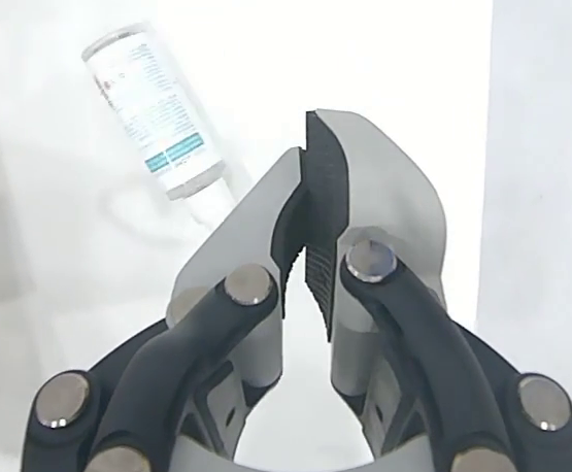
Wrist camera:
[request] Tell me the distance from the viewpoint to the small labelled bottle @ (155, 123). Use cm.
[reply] 30.8cm
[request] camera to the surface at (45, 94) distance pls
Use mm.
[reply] 312mm
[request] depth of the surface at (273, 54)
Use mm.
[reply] 283mm
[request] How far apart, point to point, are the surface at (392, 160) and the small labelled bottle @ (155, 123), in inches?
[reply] 9.1in
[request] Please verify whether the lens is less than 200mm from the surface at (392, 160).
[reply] yes
